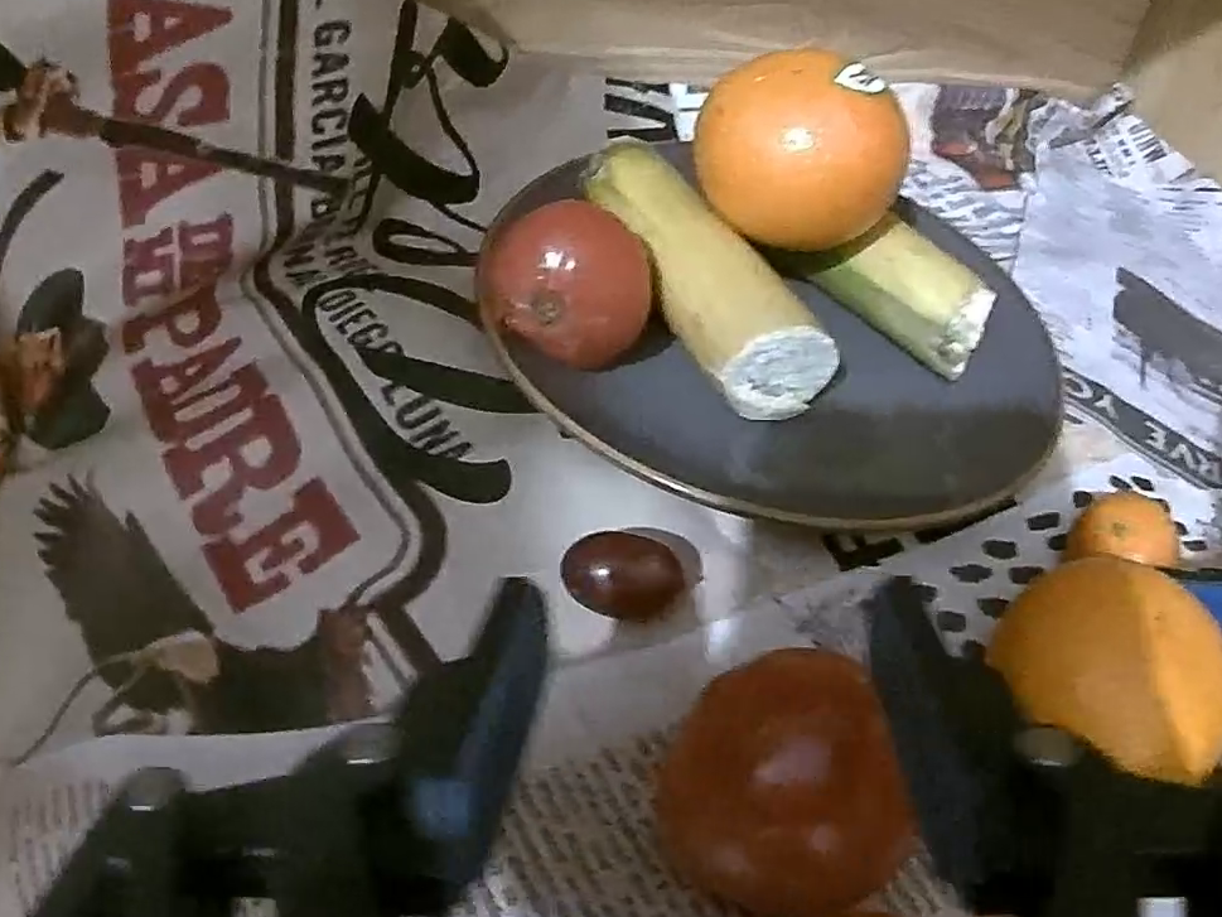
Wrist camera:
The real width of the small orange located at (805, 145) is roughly 62 millimetres.
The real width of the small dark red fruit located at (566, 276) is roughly 49 millimetres.
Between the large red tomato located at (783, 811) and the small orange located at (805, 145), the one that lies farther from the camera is the small orange.
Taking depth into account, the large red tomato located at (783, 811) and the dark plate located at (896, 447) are 132 millimetres apart.
